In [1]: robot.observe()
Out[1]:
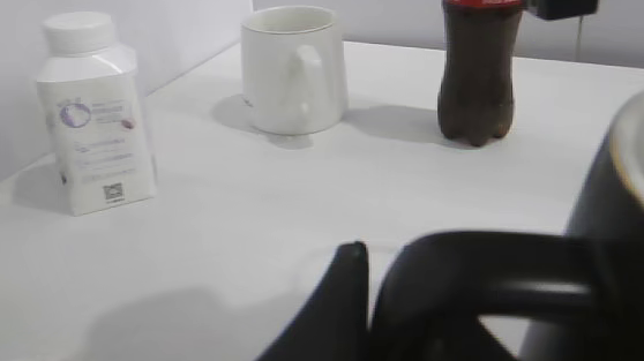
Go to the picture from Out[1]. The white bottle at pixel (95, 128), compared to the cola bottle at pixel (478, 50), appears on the left side in the image.
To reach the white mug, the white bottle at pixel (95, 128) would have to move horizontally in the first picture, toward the right.
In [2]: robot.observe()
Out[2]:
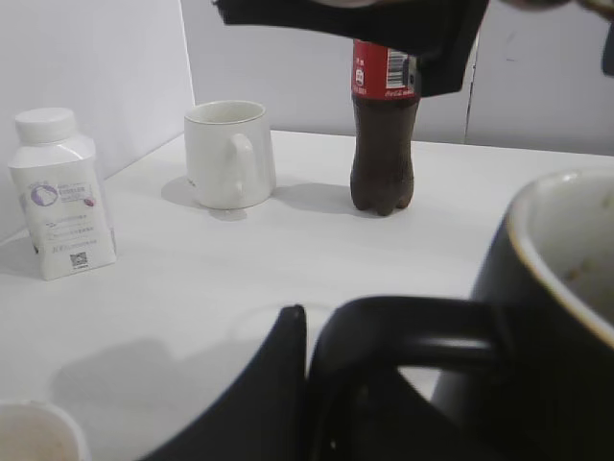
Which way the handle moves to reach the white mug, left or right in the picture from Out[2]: left.
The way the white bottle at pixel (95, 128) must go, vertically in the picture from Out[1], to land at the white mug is up.
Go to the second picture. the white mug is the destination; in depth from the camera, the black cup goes farther
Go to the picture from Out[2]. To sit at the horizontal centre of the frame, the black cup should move left.
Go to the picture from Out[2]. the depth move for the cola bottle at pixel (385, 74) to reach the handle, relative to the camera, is closer
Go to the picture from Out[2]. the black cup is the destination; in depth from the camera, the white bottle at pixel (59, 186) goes closer
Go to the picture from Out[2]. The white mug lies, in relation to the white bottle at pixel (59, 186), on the right side of it in the image.
